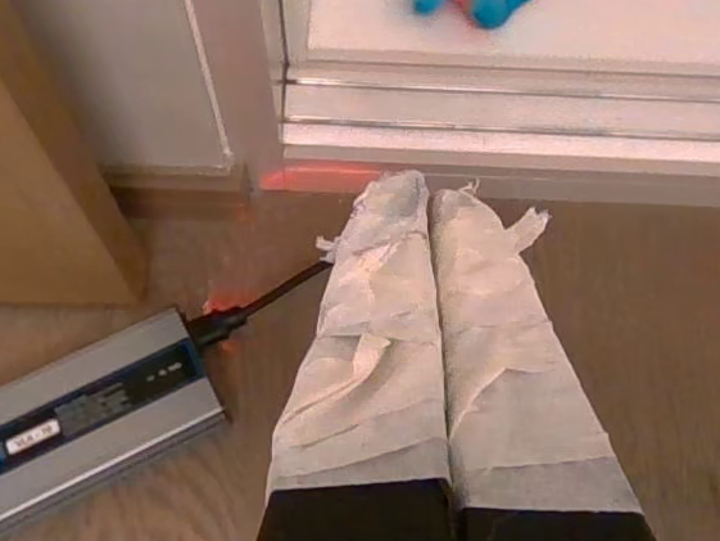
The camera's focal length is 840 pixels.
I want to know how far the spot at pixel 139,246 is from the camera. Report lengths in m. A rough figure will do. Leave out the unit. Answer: 0.74
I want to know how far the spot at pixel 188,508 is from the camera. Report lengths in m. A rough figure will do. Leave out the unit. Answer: 0.70
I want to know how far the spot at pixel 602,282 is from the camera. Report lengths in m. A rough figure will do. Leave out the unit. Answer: 0.79
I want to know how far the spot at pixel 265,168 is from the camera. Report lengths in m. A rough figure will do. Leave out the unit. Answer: 0.79
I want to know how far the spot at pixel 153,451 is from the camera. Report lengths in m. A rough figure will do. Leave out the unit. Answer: 0.68
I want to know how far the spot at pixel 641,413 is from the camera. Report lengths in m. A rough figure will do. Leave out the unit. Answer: 0.75
